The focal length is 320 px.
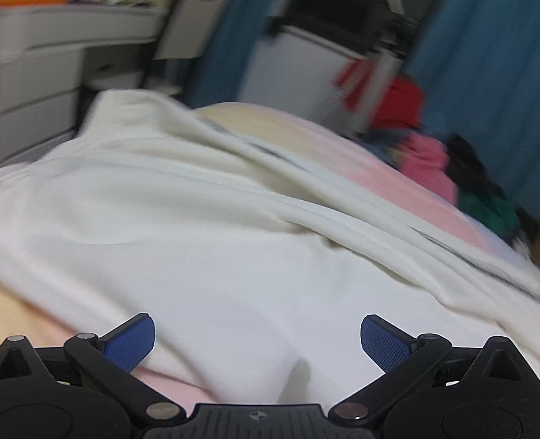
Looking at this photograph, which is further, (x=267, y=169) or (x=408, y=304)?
(x=267, y=169)

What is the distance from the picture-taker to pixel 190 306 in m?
0.223

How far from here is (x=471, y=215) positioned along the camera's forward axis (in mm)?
1214

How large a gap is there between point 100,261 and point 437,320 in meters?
0.371

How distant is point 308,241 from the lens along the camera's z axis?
1.124 ft

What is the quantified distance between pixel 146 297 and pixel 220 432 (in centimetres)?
17.3

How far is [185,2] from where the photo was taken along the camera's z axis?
0.966 metres

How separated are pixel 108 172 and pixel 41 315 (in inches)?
5.21

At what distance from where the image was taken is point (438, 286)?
39.2cm

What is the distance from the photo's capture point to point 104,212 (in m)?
0.232

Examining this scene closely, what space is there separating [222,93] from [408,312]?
5.567 feet

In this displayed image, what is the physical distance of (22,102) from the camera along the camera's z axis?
2.508 feet

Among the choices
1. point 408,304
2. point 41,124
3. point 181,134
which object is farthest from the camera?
point 41,124

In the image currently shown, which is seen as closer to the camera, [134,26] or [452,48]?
[134,26]

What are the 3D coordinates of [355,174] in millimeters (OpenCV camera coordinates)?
(166, -89, 606)

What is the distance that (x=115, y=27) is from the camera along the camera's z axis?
0.999m

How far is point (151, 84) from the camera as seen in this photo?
1372mm

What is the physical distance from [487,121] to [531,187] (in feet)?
1.601

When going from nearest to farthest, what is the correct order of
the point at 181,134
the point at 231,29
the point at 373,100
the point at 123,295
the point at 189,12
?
the point at 123,295
the point at 181,134
the point at 189,12
the point at 373,100
the point at 231,29

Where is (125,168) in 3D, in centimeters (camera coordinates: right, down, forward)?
(-12.7, -4.6, 26.1)

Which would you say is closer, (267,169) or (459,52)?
(267,169)

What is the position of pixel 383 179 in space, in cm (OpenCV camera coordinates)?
(23.6, -8.5, 64.0)

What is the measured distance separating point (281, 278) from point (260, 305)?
0.041m
